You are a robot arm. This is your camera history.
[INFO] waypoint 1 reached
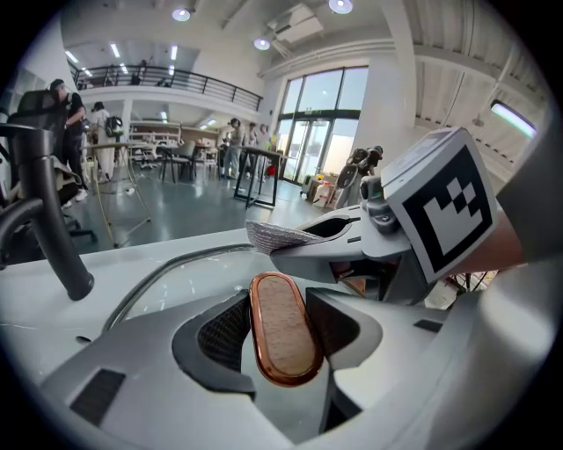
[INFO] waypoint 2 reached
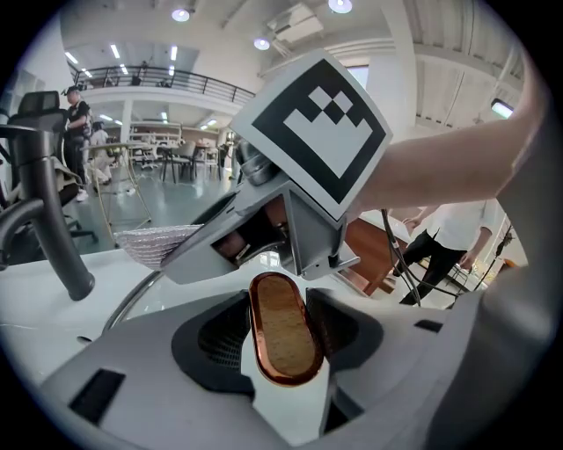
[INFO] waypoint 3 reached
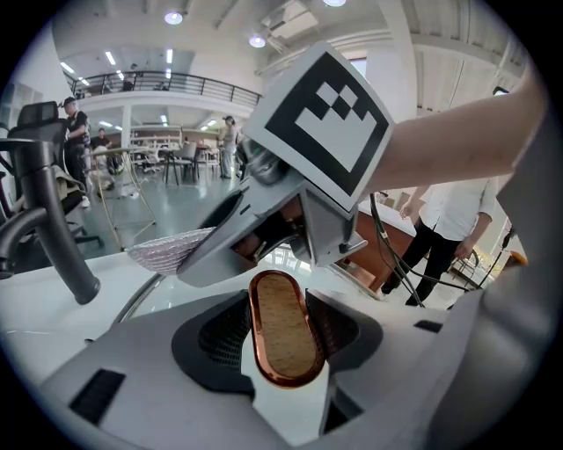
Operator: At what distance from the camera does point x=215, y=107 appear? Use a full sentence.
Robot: Point x=215, y=107 lies at roughly 3.82 m from the camera.
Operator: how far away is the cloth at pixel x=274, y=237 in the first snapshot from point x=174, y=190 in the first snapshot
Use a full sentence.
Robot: The distance separating point x=174, y=190 in the first snapshot and the cloth at pixel x=274, y=237 in the first snapshot is roughly 2.24 m.
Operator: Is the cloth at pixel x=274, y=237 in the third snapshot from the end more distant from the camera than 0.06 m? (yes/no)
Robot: Yes.
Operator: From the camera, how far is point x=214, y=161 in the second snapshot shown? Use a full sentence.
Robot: The camera is separated from point x=214, y=161 in the second snapshot shown by 2.57 m.
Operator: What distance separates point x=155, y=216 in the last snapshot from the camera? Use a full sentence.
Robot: Point x=155, y=216 in the last snapshot sits 1.05 m from the camera.
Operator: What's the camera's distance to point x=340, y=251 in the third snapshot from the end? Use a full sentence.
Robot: The distance between the lens and point x=340, y=251 in the third snapshot from the end is 0.10 m.
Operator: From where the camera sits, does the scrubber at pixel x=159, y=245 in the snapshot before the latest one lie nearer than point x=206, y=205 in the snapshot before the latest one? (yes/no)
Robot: Yes.
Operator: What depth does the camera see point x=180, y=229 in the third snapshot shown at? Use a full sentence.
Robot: The camera sees point x=180, y=229 in the third snapshot shown at a depth of 0.99 m.
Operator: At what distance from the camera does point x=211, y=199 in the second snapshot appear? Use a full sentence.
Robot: The distance between the camera and point x=211, y=199 in the second snapshot comes out to 1.67 m.
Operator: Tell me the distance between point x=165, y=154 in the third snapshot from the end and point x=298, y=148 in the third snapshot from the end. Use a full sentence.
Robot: A string stretched from point x=165, y=154 in the third snapshot from the end to point x=298, y=148 in the third snapshot from the end would measure 3.95 m.
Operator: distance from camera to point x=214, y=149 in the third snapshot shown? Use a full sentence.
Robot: The distance from the camera to point x=214, y=149 in the third snapshot shown is 2.34 m.
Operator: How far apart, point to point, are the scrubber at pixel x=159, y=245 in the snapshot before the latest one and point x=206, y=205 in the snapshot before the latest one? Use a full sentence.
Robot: Measured point to point, the scrubber at pixel x=159, y=245 in the snapshot before the latest one and point x=206, y=205 in the snapshot before the latest one are 1.55 m apart.
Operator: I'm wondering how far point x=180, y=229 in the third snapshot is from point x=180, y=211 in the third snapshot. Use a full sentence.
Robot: From point x=180, y=211 in the third snapshot to point x=180, y=229 in the third snapshot it is 0.38 m.
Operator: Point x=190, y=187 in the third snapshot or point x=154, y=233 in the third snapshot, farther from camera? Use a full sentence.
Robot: Seen from the camera, of point x=190, y=187 in the third snapshot and point x=154, y=233 in the third snapshot the further one is point x=190, y=187 in the third snapshot.
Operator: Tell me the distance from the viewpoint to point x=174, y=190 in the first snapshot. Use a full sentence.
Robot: Along the camera's viewing axis, point x=174, y=190 in the first snapshot is 1.68 m out.
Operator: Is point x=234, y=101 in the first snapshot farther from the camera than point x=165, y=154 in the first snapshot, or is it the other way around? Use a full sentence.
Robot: From the camera's viewpoint, the farther of point x=234, y=101 in the first snapshot and point x=165, y=154 in the first snapshot is point x=234, y=101 in the first snapshot.
